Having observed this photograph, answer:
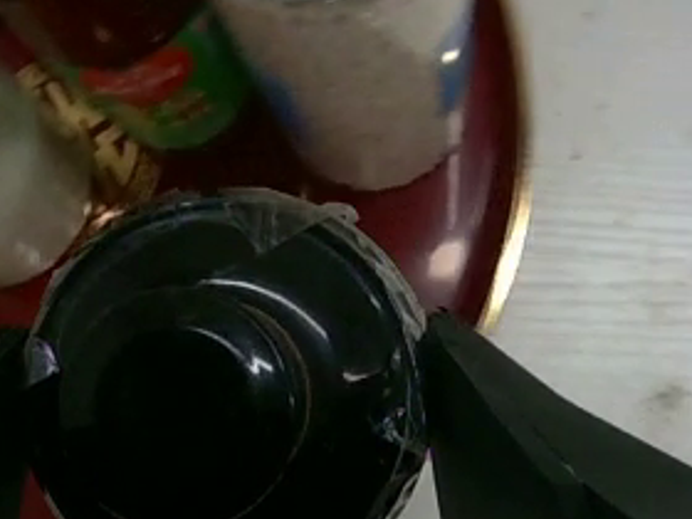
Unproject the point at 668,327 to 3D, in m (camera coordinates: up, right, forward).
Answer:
(-0.019, 0.093, 0.293)

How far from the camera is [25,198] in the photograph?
27.2cm

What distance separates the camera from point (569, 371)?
0.29 m

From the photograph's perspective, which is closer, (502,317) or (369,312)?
(369,312)

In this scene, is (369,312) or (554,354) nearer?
(369,312)

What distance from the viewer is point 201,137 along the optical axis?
0.29 meters

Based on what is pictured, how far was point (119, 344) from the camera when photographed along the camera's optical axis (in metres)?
0.13

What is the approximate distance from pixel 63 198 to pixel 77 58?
0.244 feet

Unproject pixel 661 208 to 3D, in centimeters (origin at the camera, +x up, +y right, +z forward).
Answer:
(1.5, 9.4, 29.9)

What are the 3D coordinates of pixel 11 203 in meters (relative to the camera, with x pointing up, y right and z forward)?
(0.016, -0.093, 0.264)

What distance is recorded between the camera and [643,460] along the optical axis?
0.09 meters

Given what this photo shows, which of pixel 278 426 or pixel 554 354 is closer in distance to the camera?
pixel 278 426

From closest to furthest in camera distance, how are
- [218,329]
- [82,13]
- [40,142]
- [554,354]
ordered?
[218,329]
[82,13]
[40,142]
[554,354]

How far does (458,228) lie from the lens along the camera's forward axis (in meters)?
0.30

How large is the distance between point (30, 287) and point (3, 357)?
0.20 metres

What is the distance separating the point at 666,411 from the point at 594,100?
96 mm

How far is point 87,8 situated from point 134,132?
7.8 cm

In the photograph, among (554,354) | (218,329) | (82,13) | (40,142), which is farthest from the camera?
(554,354)

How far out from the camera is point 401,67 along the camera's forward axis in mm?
215

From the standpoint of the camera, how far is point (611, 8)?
312 mm

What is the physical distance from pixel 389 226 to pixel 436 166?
0.076 ft

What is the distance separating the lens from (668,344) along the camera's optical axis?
292mm

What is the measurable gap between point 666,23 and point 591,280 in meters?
0.09
